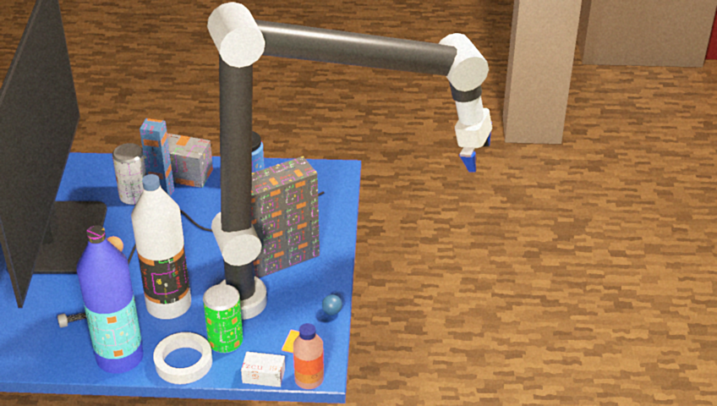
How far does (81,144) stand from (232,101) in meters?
1.97

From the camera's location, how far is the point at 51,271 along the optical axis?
2336 millimetres

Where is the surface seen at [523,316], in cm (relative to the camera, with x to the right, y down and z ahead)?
(45.5, 31.3, 319.7)

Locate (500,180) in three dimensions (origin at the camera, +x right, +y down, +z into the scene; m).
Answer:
(0.447, -0.070, 3.650)

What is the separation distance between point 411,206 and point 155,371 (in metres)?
1.54

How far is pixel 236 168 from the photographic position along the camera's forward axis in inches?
79.97

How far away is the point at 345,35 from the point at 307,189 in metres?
0.39

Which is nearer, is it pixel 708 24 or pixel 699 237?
pixel 699 237

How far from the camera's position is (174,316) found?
7.373ft

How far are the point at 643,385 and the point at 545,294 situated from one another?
39.4cm

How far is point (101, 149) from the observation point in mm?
3771

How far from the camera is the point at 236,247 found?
212.9 cm

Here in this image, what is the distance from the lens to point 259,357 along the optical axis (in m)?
2.12

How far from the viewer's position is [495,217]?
11.528ft

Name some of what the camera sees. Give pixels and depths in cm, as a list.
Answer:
- box [263,369]: 210.1 cm

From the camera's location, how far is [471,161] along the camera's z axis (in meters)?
2.20

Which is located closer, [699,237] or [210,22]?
[210,22]
